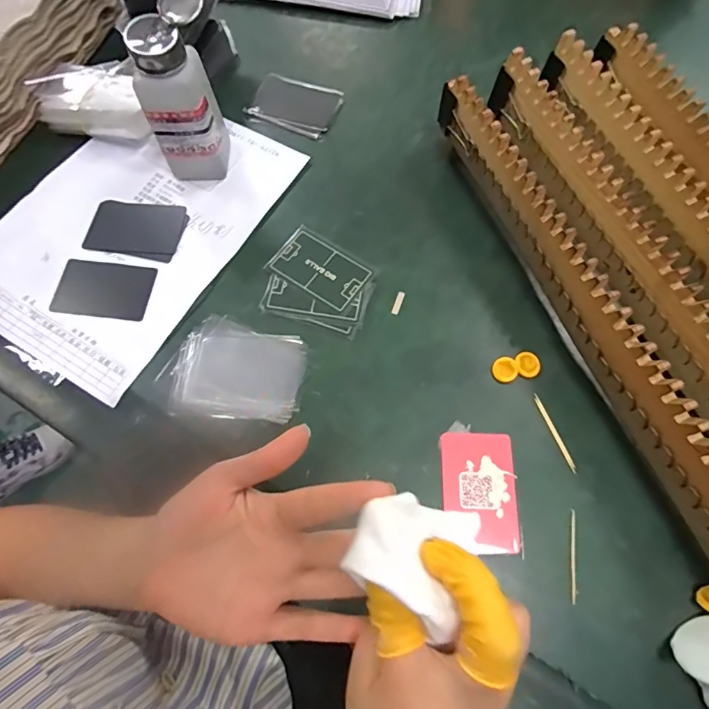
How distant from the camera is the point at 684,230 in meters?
0.357

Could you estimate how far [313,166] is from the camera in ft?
1.486

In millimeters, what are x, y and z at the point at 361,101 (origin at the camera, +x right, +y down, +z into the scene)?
(7, -269, 482)

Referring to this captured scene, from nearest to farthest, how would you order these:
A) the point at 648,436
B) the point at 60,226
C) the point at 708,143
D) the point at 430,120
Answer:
the point at 648,436 → the point at 708,143 → the point at 60,226 → the point at 430,120

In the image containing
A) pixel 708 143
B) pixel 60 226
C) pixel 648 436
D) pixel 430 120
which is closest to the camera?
pixel 648 436

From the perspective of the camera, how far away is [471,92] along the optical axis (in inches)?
14.98

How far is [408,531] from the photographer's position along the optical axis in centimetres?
19.4

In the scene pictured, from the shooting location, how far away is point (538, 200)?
348mm

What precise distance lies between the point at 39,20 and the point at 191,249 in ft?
0.918

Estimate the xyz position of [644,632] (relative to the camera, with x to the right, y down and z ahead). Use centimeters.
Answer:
(19.9, 19.0, 31.0)

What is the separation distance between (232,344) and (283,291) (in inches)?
2.55

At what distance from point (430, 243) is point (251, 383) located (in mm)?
205

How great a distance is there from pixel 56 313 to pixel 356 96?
1.201 feet

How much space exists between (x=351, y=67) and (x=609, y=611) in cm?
55.8

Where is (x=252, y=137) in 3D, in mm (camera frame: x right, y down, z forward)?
(-105, -223, 467)

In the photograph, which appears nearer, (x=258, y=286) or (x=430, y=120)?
(x=258, y=286)

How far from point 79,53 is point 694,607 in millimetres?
757

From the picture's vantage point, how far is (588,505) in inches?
13.35

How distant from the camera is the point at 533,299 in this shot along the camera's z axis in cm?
39.9

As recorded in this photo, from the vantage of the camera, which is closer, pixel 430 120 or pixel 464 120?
pixel 464 120

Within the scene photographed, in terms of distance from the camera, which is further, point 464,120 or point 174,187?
point 174,187

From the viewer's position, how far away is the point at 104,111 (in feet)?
1.433

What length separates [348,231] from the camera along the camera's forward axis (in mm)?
424
